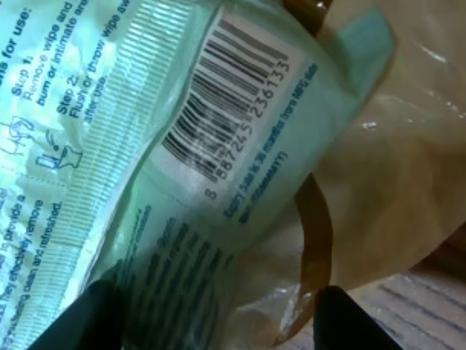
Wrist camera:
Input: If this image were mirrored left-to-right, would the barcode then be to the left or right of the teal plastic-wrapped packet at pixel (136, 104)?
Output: left
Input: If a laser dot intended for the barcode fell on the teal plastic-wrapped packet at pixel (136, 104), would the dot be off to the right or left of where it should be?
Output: left
